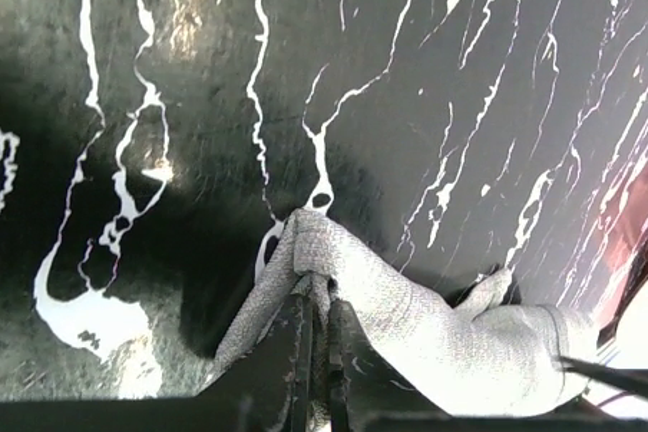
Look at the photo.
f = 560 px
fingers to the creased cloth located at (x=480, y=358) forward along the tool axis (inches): 1.2
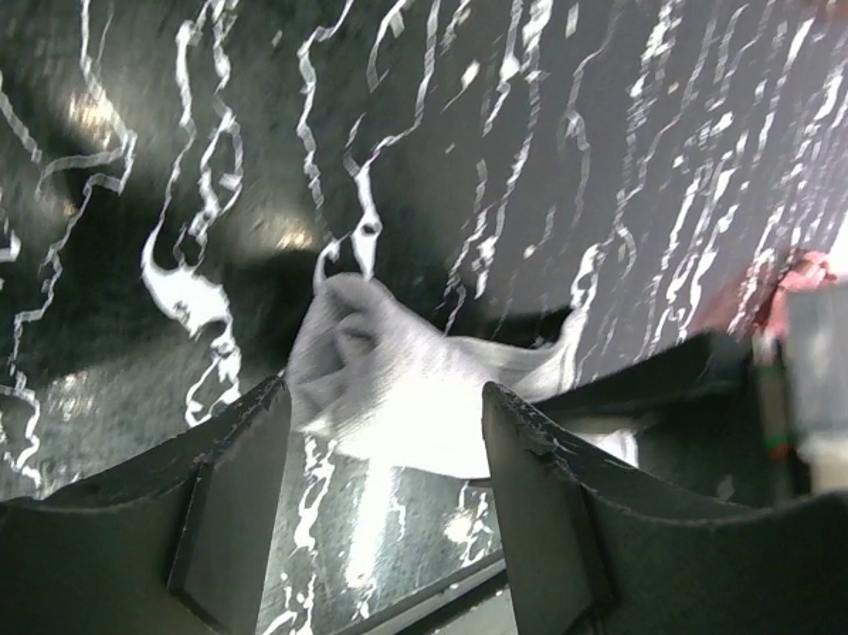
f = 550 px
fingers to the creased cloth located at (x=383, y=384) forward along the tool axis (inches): 0.8
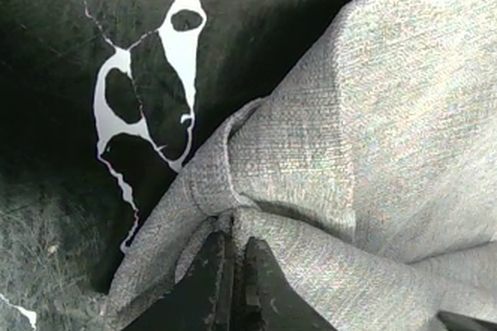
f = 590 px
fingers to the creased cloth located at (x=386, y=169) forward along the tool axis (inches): 1.9
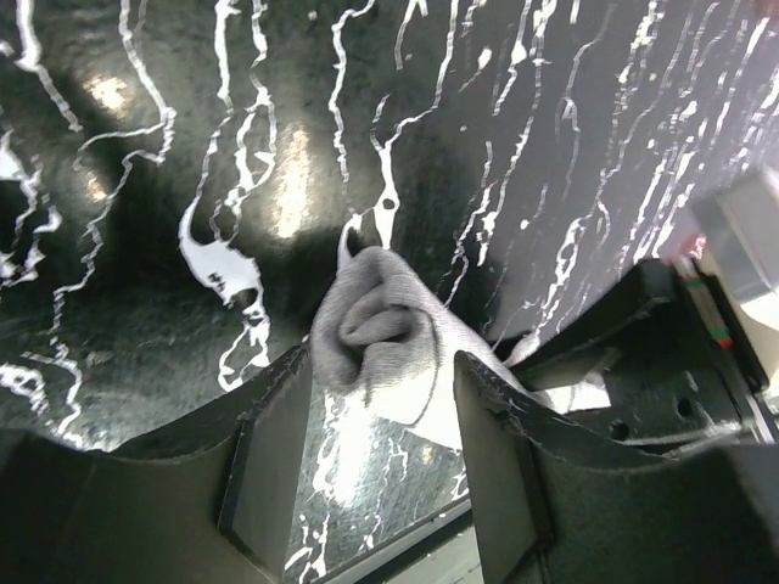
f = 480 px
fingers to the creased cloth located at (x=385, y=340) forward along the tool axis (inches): 0.6
